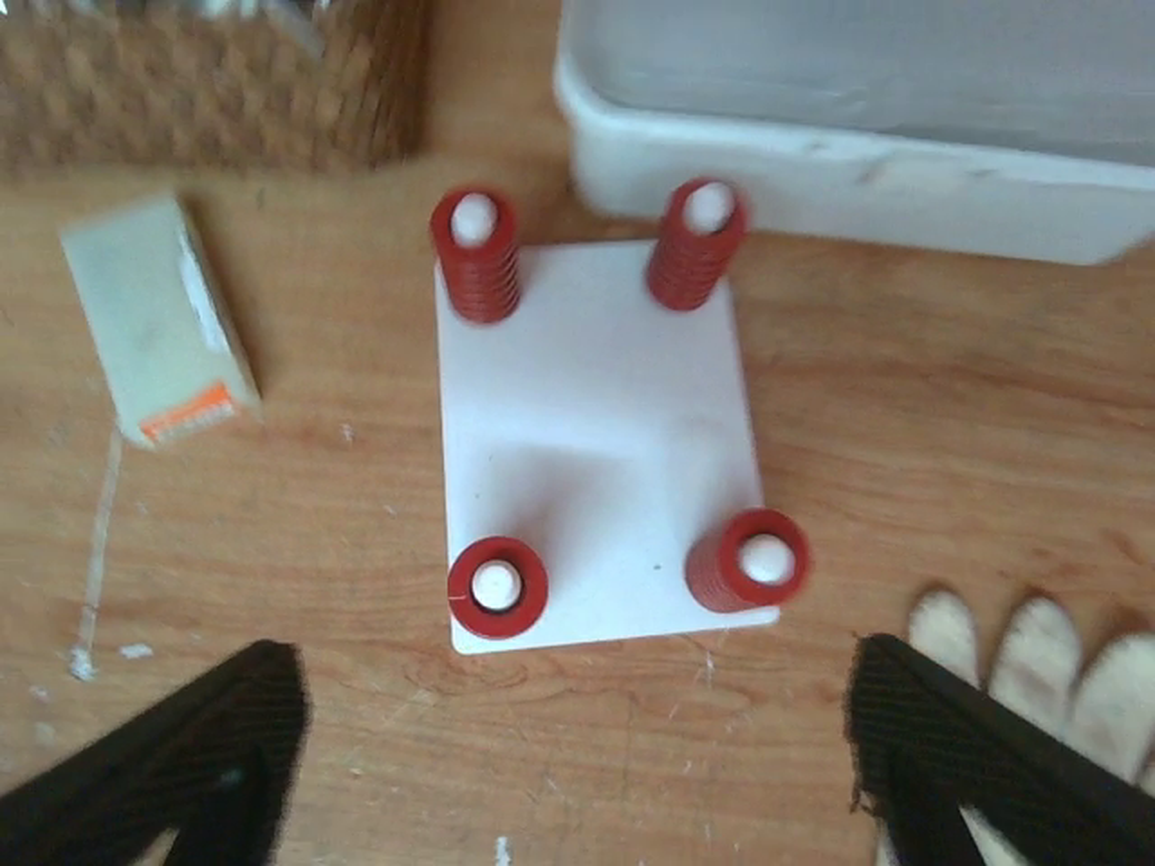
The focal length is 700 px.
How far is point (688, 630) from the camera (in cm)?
25.5
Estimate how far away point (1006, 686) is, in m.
0.260
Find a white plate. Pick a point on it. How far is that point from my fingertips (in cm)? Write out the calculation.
Where the fingertips would meet: at (578, 671), depth: about 9.6 cm
White plate: at (596, 433), depth: about 27.4 cm
Ahead = object depth - fingertip depth = 27.4 - 9.6 = 17.8 cm
Right of the fingertips: about 0.9 cm
Down from the fingertips: about -3.1 cm
Distance = sqrt(ahead^2 + right^2 + down^2) = sqrt(17.8^2 + 0.9^2 + (-3.1)^2) = 18.1 cm
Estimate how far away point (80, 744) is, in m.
0.248
